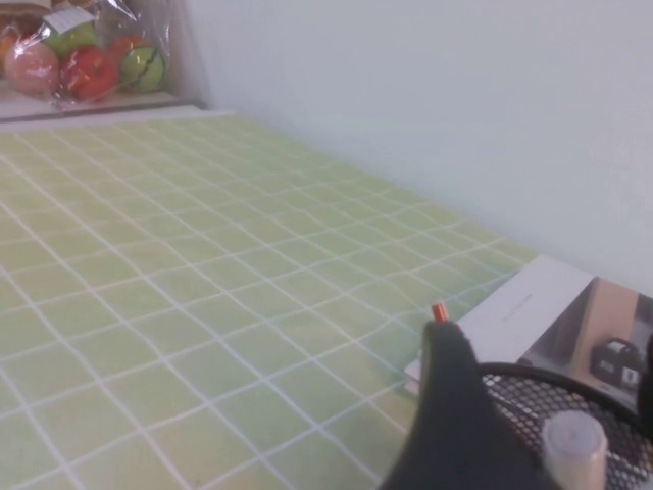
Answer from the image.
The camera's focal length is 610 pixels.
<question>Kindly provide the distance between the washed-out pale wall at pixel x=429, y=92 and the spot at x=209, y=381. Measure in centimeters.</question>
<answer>Straight-line distance, the washed-out pale wall at pixel x=429, y=92 to the spot at x=209, y=381: 43.8 cm.</answer>
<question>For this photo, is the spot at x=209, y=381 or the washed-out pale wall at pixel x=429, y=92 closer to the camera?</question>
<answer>Of the spot at x=209, y=381 and the washed-out pale wall at pixel x=429, y=92, the camera is closer to the spot at x=209, y=381.</answer>
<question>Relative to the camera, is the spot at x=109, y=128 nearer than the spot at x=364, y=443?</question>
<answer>no</answer>
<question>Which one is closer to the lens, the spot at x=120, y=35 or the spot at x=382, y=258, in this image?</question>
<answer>Depth-wise, of the spot at x=120, y=35 and the spot at x=382, y=258, the nearer is the spot at x=382, y=258.</answer>
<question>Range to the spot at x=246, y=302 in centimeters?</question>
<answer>The spot at x=246, y=302 sits 44.6 cm from the camera.</answer>
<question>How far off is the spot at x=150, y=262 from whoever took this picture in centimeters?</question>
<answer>The spot at x=150, y=262 sits 47.8 cm from the camera.</answer>
